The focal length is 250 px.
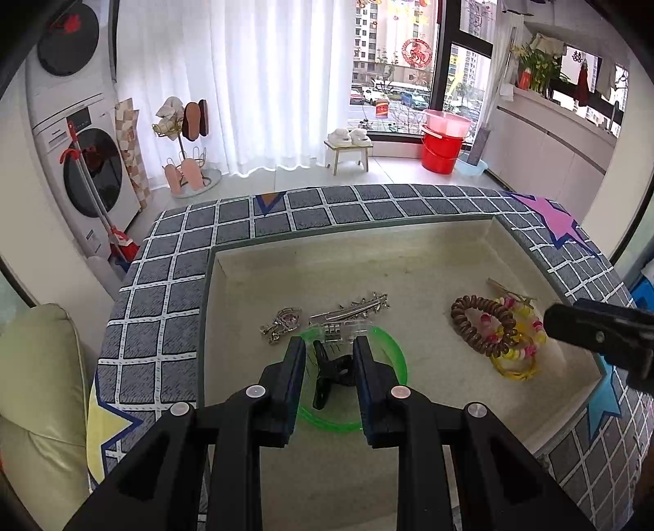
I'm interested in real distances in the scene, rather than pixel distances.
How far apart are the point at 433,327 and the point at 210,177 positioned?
5.782 feet

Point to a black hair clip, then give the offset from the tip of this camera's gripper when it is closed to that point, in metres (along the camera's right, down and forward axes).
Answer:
(332,370), offset (0.002, 0.018, 0.010)

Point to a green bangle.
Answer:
(392, 347)

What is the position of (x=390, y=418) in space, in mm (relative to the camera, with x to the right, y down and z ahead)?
(18, 42, 67)

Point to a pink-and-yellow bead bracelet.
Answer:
[522,330]

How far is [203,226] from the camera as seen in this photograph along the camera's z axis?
0.260 m

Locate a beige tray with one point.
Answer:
(408,253)

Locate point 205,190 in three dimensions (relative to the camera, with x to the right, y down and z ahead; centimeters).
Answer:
(-79.8, -57.4, 140.9)

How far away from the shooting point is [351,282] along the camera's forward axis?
8.03 inches

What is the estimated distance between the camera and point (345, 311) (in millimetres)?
180

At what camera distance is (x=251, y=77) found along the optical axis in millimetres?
1097

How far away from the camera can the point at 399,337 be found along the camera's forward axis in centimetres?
17.0

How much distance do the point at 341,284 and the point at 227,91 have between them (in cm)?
160.9

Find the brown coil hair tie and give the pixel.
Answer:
(482, 327)

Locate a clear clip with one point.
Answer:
(343, 329)

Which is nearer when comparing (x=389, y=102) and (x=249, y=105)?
(x=249, y=105)

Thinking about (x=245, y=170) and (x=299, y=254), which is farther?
(x=245, y=170)

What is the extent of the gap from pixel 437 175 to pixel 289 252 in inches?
70.80

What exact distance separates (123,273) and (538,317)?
4.594 ft

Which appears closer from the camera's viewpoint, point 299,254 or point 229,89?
point 299,254

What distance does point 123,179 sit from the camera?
1.050 metres

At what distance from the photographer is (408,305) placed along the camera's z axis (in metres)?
0.189

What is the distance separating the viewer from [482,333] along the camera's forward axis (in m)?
0.164
